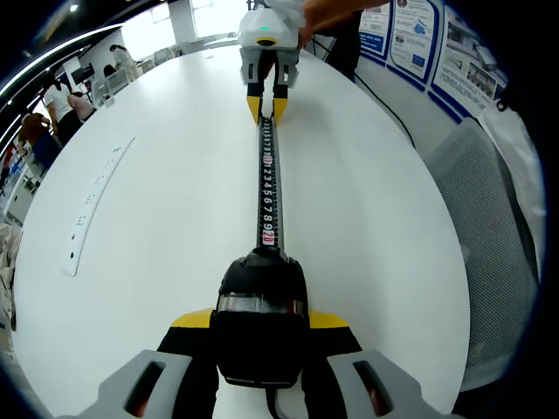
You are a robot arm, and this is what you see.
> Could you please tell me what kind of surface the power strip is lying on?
A white tabletop
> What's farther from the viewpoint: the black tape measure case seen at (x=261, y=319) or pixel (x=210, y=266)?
pixel (x=210, y=266)
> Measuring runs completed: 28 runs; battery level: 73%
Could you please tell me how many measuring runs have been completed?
28 runs
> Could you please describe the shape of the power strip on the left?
It is long, narrow and straight.
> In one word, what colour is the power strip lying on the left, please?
White
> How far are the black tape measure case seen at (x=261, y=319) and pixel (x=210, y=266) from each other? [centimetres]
10.7
